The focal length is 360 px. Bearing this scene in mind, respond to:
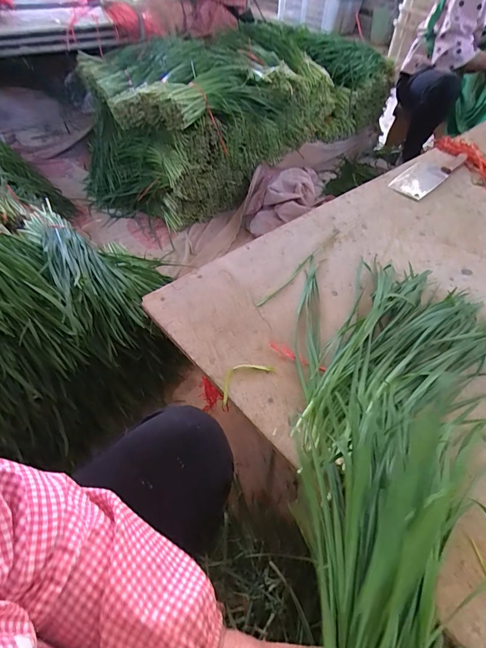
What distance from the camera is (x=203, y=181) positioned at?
1.197 m

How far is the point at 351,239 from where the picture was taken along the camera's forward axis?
0.711 meters

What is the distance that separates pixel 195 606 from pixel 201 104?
1.122 meters

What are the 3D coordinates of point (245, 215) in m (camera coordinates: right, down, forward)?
(0.009, -0.404, 1.324)

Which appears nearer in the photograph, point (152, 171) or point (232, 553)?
point (232, 553)

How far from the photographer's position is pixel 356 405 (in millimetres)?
444

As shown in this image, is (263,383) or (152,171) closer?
(263,383)

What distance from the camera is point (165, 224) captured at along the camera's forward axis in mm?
1328

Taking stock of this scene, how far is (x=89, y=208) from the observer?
1.330m

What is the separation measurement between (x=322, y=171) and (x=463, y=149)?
0.621 metres

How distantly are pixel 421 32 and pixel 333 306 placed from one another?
1471 millimetres

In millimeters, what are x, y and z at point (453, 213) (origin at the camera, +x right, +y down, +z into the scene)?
(475, -249, 802)

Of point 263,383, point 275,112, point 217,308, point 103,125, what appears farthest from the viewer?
point 103,125

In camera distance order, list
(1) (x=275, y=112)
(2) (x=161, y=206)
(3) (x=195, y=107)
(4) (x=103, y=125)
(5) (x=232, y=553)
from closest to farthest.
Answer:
(5) (x=232, y=553) → (3) (x=195, y=107) → (1) (x=275, y=112) → (2) (x=161, y=206) → (4) (x=103, y=125)

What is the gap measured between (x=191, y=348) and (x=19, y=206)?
757 millimetres

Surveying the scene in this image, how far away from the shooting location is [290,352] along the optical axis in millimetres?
523

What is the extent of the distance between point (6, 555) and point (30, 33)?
1484 mm

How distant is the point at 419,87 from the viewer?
1.410m

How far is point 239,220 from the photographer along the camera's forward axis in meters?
1.318

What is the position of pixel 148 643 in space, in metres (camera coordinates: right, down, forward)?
(-0.067, 0.225, 0.251)

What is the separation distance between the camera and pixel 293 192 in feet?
4.134

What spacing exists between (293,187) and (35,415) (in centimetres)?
104.8

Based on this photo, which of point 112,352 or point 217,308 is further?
point 112,352
